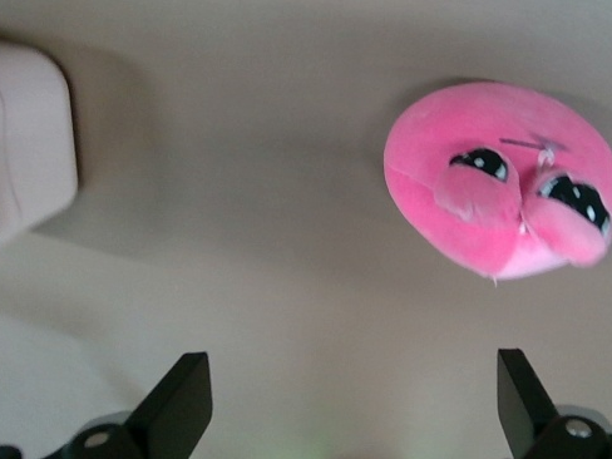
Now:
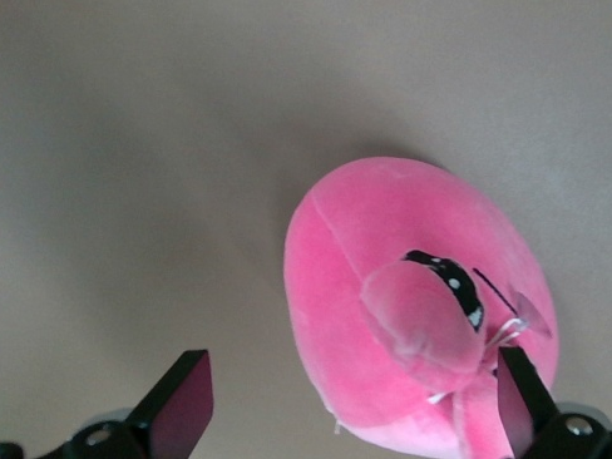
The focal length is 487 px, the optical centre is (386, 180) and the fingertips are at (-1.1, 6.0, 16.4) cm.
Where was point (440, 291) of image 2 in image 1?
[469, 173]
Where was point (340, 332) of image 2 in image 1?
[449, 227]
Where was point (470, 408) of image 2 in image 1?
[533, 223]
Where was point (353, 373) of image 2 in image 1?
[472, 245]
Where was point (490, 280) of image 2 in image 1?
[515, 139]
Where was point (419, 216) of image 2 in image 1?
[447, 132]
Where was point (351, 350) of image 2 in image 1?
[461, 233]
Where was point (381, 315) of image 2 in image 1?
[447, 206]
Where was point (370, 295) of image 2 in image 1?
[435, 199]
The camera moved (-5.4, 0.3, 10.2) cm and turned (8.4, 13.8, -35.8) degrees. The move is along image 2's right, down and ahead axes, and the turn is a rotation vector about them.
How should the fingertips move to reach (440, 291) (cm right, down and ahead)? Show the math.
Match in image 1: (469, 173)
Lens distortion: small
With the camera's turn undone = (469, 173) rotated by (-8.4, -13.8, 35.8) degrees = (325, 255)
Shift in x = 325 - 440 = -115 px
Pixels from centre = 325 - 386 = -61 px
Depth = (focal length * move right - pixels from centre * move ahead) / shift = (487 * (-5.4) - (-61) * 10.2) / (-115) = (-2629.8 - (-622.2)) / (-115) = -2007.6 / (-115) = 17.5 cm
Right of the camera = (x - centre x) * depth / focal length = (440 - 386) * 17.5 / 487 = 1.9 cm
Down from the camera = (y - centre y) * depth / focal length = (291 - 180) * 17.5 / 487 = 4.0 cm
Offset = (right, down, depth) - fingertips = (1.9, 4.0, 17.5) - (-1.1, 6.0, 16.4) = (3.0, -2.0, 1.1) cm
Would closing now pinch that exact spot? maybe
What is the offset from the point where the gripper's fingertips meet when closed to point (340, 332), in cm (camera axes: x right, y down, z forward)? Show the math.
Match in image 1: (449, 227)
Lens distortion: small
With the camera's turn undone = (449, 227) rotated by (-8.4, -13.8, 35.8) degrees = (275, 290)
Shift in x = 275 - 340 = -65 px
Pixels from centre = 275 - 386 = -111 px
Depth = (focal length * move right - pixels from centre * move ahead) / shift = (487 * (-5.4) - (-111) * 10.2) / (-65) = (-2629.8 - (-1132.2)) / (-65) = -1497.6 / (-65) = 23.0 cm
Right of the camera = (x - centre x) * depth / focal length = (340 - 386) * 23.0 / 487 = -2.2 cm
Down from the camera = (y - centre y) * depth / focal length = (332 - 180) * 23.0 / 487 = 7.2 cm
Offset = (right, down, depth) - fingertips = (-2.2, 7.2, 23.0) - (-1.1, 6.0, 16.4) = (-1.1, 1.2, 6.6) cm
Would closing now pinch that exact spot? no
